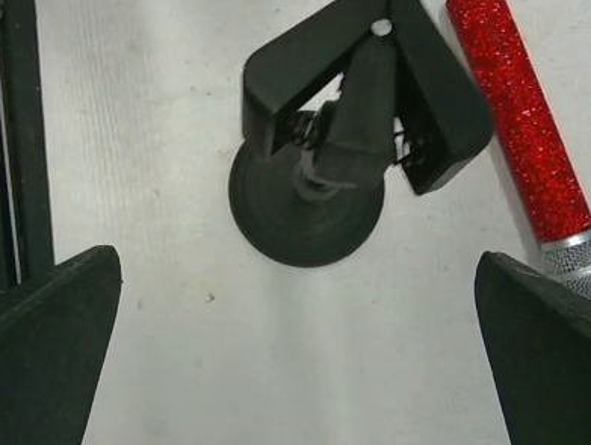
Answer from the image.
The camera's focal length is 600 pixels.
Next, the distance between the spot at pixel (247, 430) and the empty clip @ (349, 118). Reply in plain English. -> About 0.351 m.
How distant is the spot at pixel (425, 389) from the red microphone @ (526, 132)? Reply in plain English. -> Somewhere around 0.192 m.
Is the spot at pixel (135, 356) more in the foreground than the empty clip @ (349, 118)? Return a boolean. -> false
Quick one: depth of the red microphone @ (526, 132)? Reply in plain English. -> It's 0.394 m away.
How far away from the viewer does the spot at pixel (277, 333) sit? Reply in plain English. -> The depth is 0.425 m.
